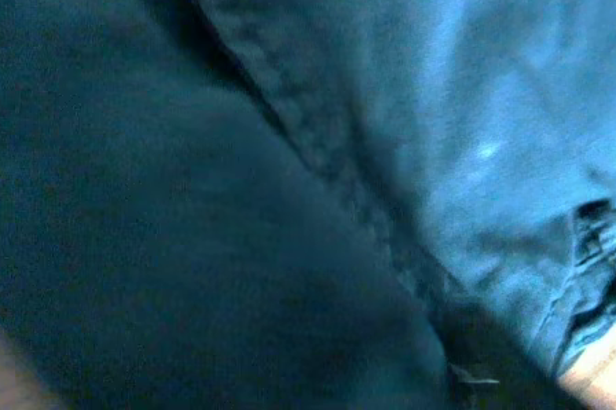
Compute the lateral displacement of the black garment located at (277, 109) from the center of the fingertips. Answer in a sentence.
My estimate is 0.018 m to the left.

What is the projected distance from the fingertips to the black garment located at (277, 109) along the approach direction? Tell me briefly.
0.017 m forward.

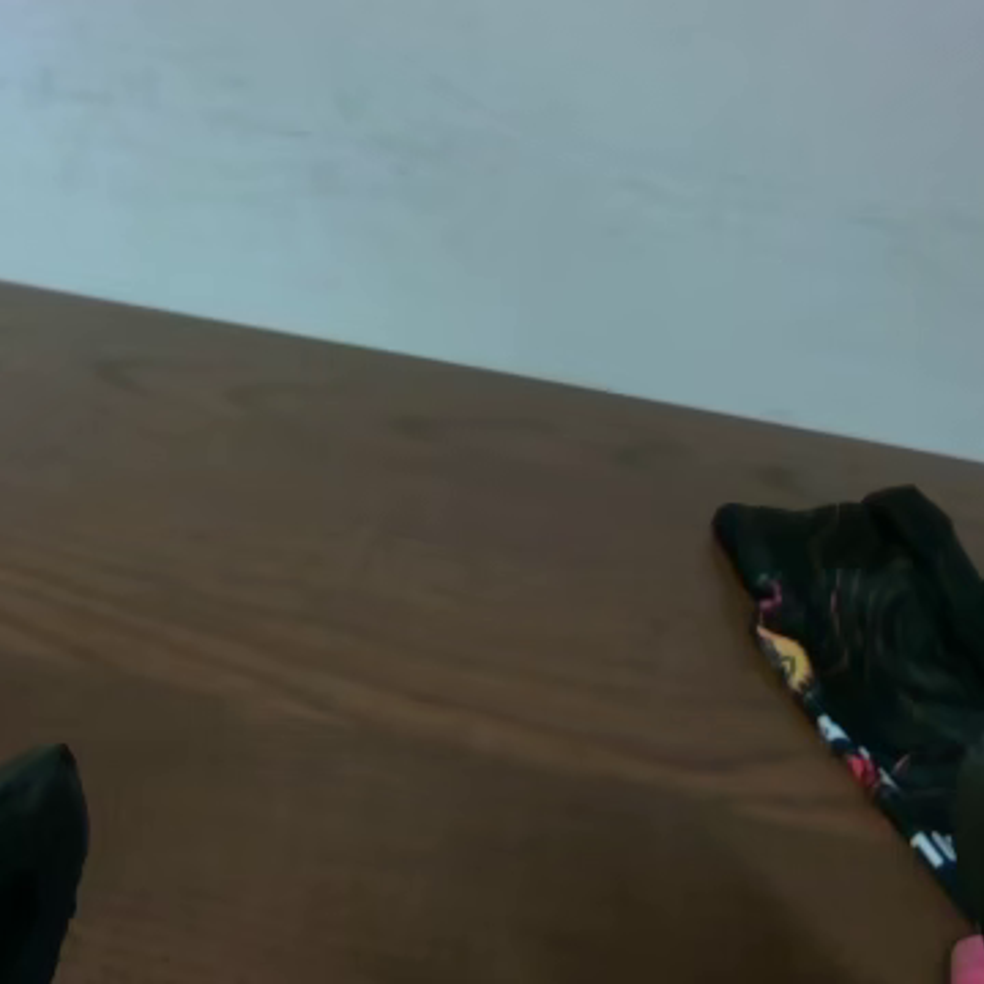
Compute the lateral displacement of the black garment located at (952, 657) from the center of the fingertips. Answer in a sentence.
My estimate is 0.191 m to the right.

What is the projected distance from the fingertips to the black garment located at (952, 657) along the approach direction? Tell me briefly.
0.250 m forward.

